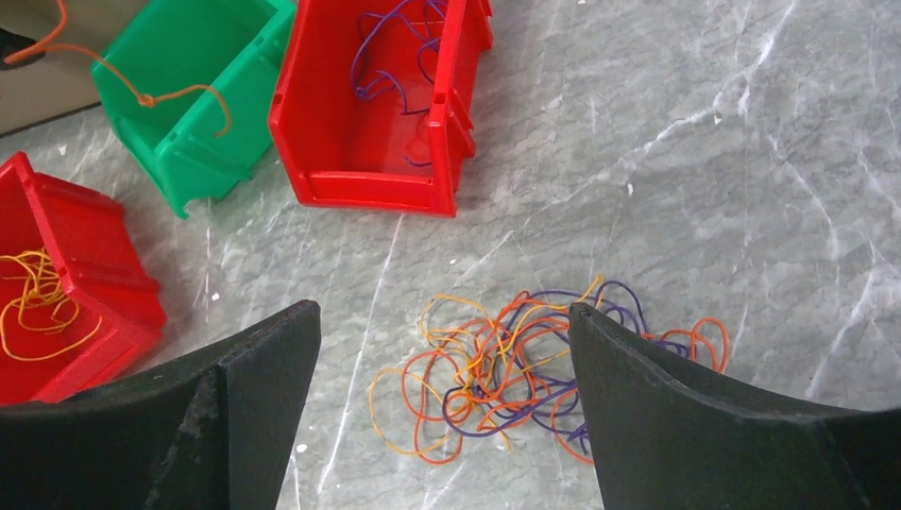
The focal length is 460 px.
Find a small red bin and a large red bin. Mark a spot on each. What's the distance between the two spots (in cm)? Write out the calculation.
Small red bin: pixel (61, 218), depth ≈ 34.6 cm
Large red bin: pixel (349, 140), depth ≈ 36.6 cm
Offset in the image plane ≈ 22.3 cm
Depth offset = 36.6 - 34.6 = 2.0 cm
Distance = sqrt(offset in the image plane^2 + depth offset^2) = sqrt(22.3^2 + 2.0^2) = 22.4 cm
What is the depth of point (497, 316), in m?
0.310
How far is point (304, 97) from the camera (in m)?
0.315
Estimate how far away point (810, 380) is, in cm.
25.8
